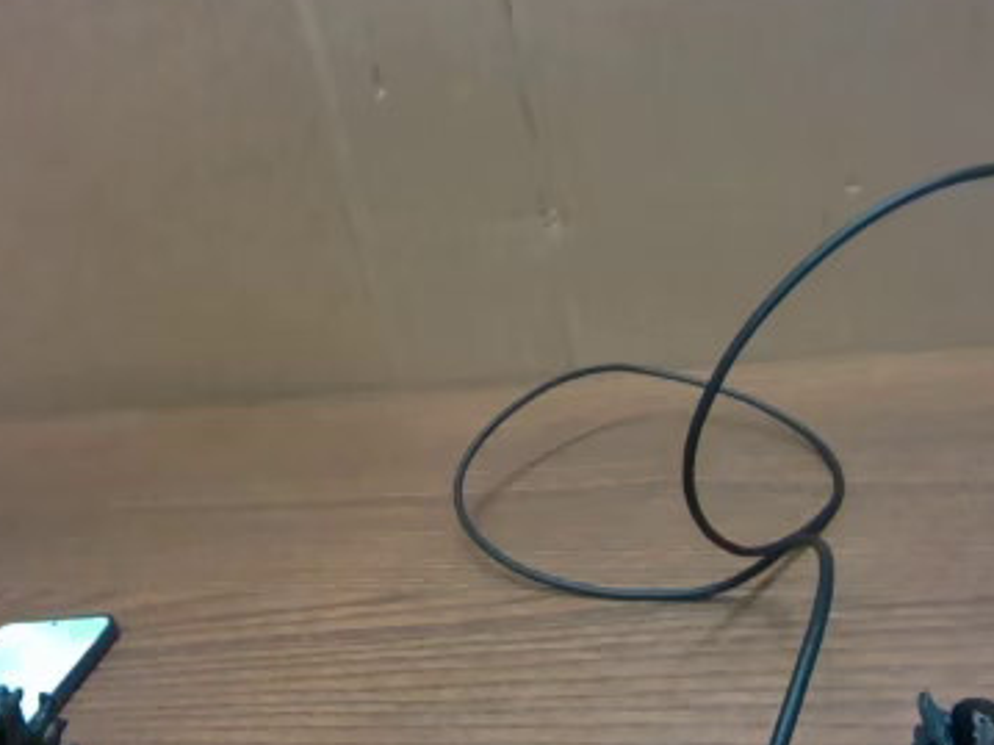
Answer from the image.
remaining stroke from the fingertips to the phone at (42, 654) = 28.5 centimeters
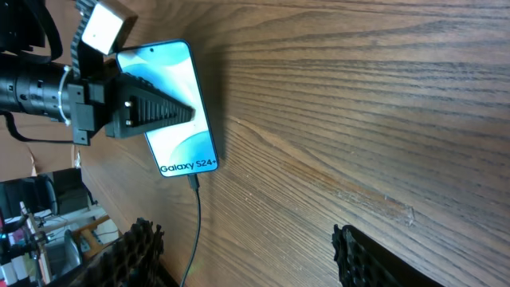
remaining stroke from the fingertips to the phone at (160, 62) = 19.7 centimeters
